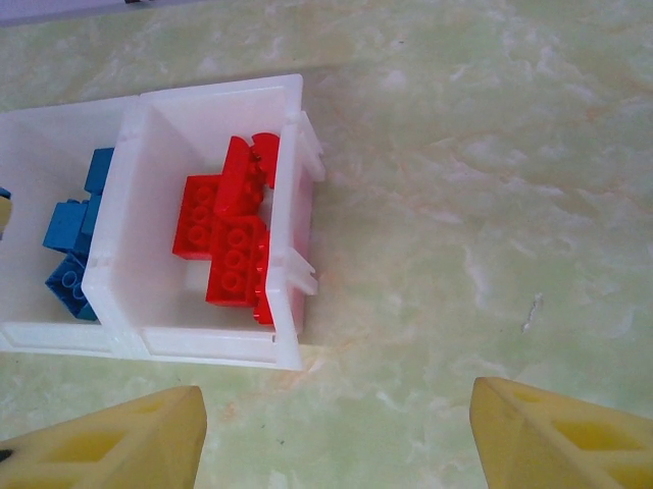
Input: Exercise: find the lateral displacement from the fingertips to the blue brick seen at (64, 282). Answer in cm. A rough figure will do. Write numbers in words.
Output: Left by twenty-one centimetres.
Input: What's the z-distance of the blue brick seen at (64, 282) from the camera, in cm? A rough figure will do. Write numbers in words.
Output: Thirty-one centimetres.
